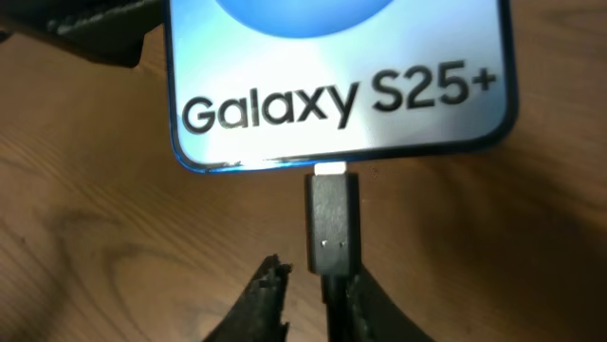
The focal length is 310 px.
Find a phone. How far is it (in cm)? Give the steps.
Position in the image: (315, 81)
Edge pixels: (169, 85), (516, 85)
Size in the image = 516 - 169 = 347 px
Actual size ≈ 7.6 cm
Depth = focal length · actual size / size in the image = 310 · 7.6 / 347 = 6.8 cm
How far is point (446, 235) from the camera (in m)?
0.27
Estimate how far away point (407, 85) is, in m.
0.07
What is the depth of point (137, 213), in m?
0.33
